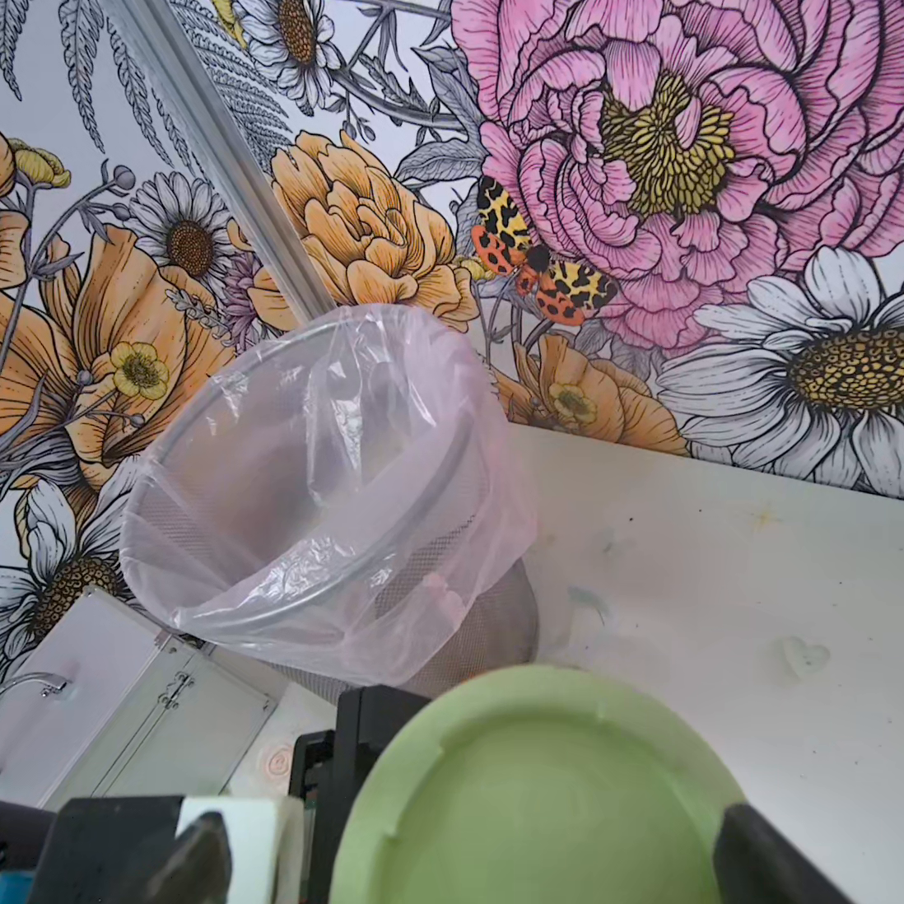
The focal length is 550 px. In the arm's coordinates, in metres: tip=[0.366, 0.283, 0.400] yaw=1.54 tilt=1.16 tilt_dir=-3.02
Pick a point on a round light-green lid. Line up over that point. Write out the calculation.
Round light-green lid: pixel (539, 835)
Where the gripper would land: (493, 844)
Error right in the picture ≈ 0.008 m
Error up in the picture ≈ 0.001 m
Picture right, in the arm's axes = (cos(yaw), sin(yaw)) = (cos(1.54), sin(1.54)) = (0.031, 1.000)
Picture up, in the arm's axes = (-sin(yaw), cos(yaw)) = (-1.000, 0.031)
Move = error right × picture right + error up × picture up = 0.008 × (0.031, 1.000) + 0.001 × (-1.000, 0.031) = (-0.001, 0.008) m
Goal = tip + move = (0.366, 0.283) + (-0.001, 0.008) = (0.365, 0.291) m
Distance to move = √((-0.001)² + 0.008²) = 0.008 m
Already lined up (within 0.02 m)? 0.008 < 0.02, so yes
